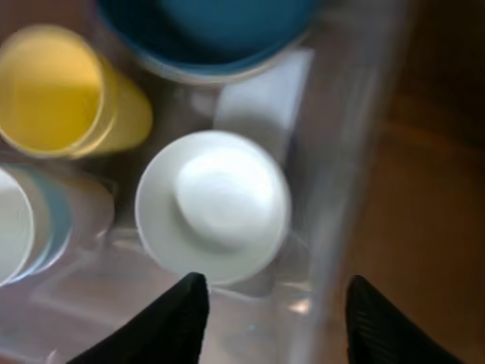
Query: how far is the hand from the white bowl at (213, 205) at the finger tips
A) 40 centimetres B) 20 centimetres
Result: B) 20 centimetres
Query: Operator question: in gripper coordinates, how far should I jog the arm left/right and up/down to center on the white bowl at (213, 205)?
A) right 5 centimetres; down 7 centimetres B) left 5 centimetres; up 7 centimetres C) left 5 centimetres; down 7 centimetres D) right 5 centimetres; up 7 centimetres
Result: C) left 5 centimetres; down 7 centimetres
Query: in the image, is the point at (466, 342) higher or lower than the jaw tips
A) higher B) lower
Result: B) lower
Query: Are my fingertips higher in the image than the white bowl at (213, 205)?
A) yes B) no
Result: B) no
